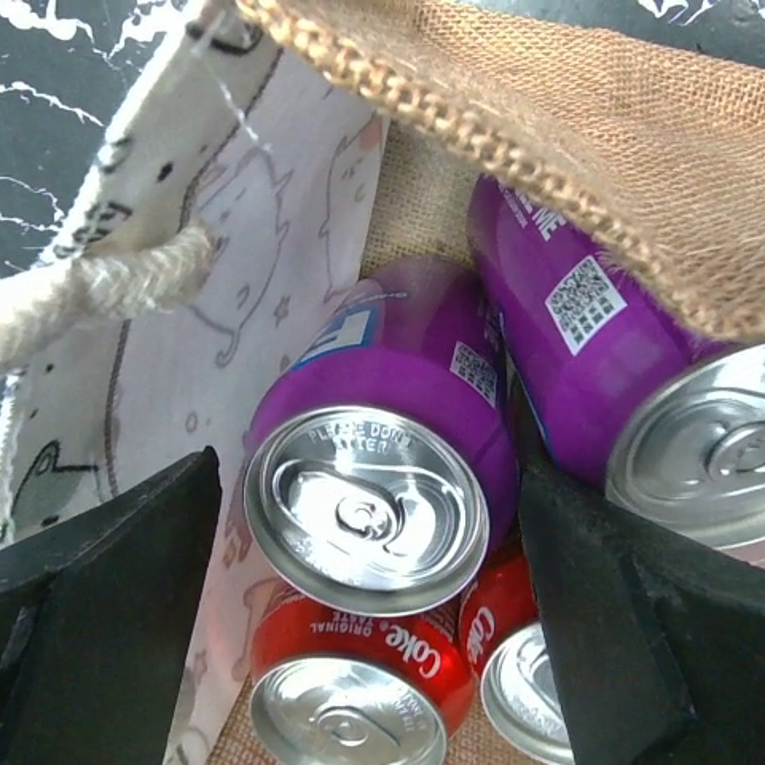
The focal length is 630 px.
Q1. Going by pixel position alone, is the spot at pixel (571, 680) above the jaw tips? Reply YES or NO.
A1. NO.

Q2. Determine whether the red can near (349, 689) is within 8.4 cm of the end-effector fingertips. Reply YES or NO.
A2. YES

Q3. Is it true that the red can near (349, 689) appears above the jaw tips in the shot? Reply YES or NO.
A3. NO.

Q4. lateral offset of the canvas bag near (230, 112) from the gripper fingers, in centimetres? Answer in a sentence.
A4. To line the gripper up with the canvas bag near (230, 112), it needs to move 1.8 cm left.

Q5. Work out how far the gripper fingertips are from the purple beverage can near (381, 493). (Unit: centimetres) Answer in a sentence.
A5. The purple beverage can near (381, 493) is located 1.8 cm from the end effector's fingertips.

